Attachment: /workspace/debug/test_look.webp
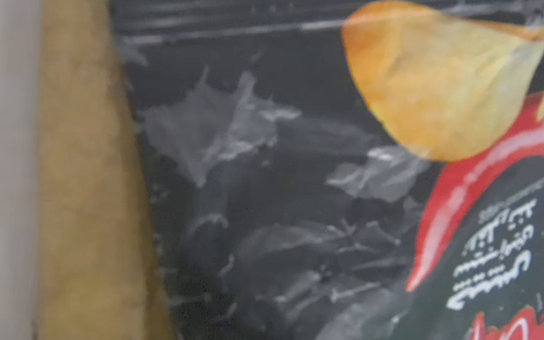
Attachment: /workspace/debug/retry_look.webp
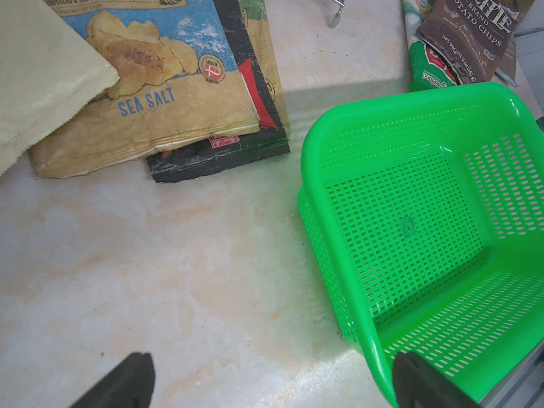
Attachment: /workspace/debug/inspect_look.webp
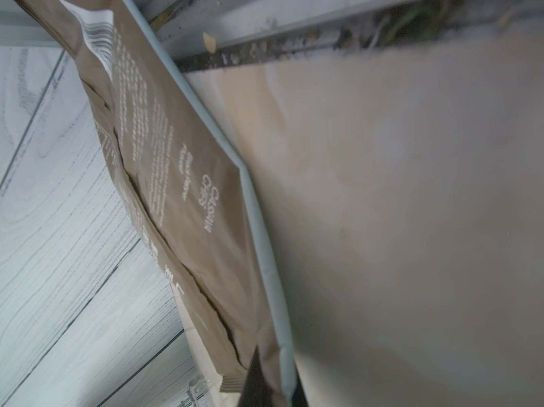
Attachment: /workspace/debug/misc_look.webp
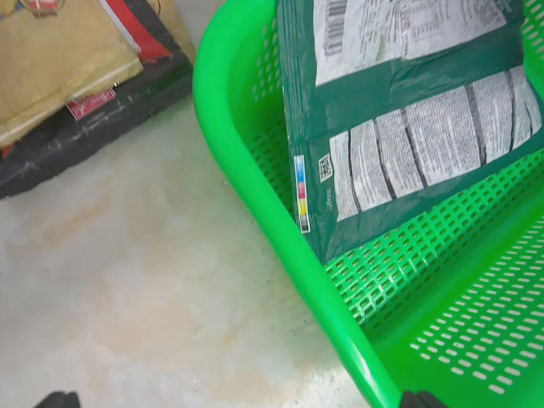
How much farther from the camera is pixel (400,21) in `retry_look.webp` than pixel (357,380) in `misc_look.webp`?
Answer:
0.299 meters.
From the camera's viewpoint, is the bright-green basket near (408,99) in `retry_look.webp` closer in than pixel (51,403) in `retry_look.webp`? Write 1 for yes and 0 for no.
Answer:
0
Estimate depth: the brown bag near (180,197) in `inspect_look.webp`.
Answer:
0.109 meters.
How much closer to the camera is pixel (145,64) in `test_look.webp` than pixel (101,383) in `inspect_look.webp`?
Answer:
0.294 meters.
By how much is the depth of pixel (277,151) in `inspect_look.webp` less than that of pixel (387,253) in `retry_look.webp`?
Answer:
0.268 meters.
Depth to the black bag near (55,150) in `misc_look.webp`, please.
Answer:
0.212 meters.
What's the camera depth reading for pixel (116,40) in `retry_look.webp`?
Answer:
0.242 meters.
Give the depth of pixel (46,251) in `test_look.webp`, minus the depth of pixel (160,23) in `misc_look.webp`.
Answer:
-0.175 meters.
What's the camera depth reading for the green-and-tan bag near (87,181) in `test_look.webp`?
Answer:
0.074 meters.
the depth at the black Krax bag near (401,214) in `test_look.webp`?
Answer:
0.097 meters.
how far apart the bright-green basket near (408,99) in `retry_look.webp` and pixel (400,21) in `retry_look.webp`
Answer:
0.288 meters.
